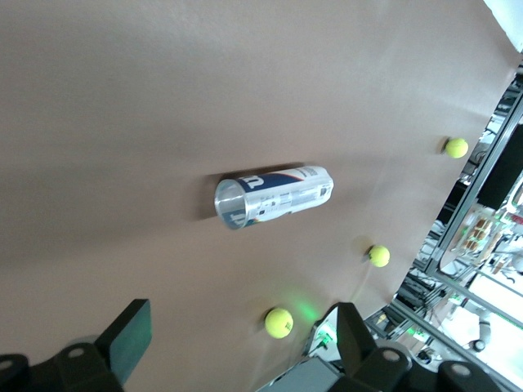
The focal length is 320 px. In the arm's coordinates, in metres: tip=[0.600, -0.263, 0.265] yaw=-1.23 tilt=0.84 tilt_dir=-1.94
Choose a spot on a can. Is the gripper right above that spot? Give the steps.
Can: pixel (248, 200)
Spot straight below the gripper: (91, 153)
Error right in the image ~ 0.158 m
Error up in the image ~ -0.102 m
Image right, in the arm's axes = (cos(yaw), sin(yaw)) = (cos(-1.23), sin(-1.23)) = (0.334, -0.942)
Image up, in the arm's axes = (-sin(yaw), cos(yaw)) = (0.942, 0.334)
Move = error right * image right + error up * image up = 0.158 * (0.334, -0.942) + (-0.102) * (0.942, 0.334) = (-0.043, -0.183) m
Goal = tip + move = (0.600, -0.263) + (-0.043, -0.183) = (0.557, -0.446) m
Distance to move = sqrt((-0.043)**2 + (-0.183)**2) = 0.188 m
Lined up (within 0.02 m)? 0.188 >= 0.02, so no
